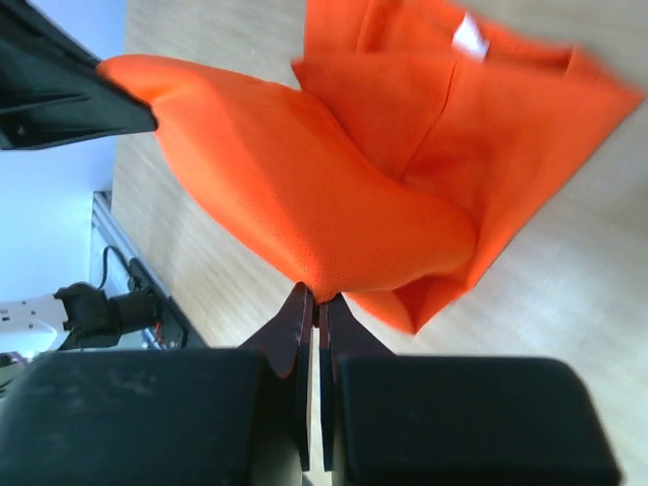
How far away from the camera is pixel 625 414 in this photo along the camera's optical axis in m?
0.22

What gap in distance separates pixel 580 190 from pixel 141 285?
646 mm

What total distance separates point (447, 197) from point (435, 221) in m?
0.06

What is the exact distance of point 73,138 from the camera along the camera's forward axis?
0.747 feet

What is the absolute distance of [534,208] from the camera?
0.766 ft

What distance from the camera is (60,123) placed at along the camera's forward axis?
225mm

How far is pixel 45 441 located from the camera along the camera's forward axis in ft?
0.10

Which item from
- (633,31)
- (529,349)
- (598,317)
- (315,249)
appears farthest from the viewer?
(529,349)

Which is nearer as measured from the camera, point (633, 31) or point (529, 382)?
point (529, 382)

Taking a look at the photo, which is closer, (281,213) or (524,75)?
(281,213)

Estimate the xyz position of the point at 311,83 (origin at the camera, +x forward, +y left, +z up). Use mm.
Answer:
(330, 10, 133)

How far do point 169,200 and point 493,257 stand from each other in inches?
18.31

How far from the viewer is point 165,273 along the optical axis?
2.026ft

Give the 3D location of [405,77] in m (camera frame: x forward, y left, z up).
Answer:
(0.275, -0.056, 0.115)

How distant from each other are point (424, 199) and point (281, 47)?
226 millimetres

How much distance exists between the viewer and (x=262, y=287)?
44.5cm

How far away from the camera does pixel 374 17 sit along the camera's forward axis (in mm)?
283

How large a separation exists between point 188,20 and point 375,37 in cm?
29.7

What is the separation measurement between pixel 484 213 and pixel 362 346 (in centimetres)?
19.7

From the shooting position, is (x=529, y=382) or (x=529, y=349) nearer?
(x=529, y=382)

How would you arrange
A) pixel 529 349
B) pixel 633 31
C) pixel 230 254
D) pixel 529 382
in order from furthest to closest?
pixel 230 254 → pixel 529 349 → pixel 633 31 → pixel 529 382

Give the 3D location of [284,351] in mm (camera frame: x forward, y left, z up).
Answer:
(81, 8, -22)

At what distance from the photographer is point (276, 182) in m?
0.16
